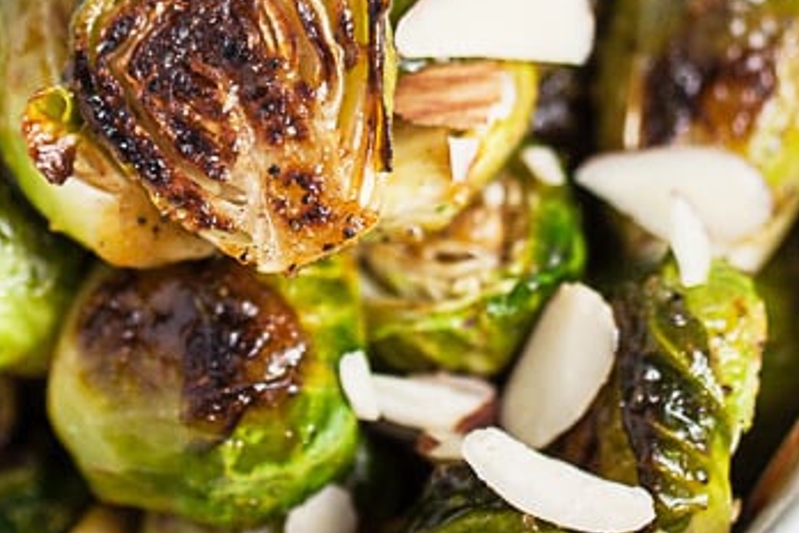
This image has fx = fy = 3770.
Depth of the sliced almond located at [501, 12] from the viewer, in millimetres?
Approximately 360 millimetres.
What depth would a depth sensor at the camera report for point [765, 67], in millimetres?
Approximately 372 millimetres.
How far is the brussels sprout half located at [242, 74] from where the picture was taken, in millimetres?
Approximately 335 millimetres.
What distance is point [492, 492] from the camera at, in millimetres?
Approximately 345 millimetres.
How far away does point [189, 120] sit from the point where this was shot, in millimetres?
Approximately 336 millimetres.
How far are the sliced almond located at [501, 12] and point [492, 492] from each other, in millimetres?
Approximately 46 millimetres.
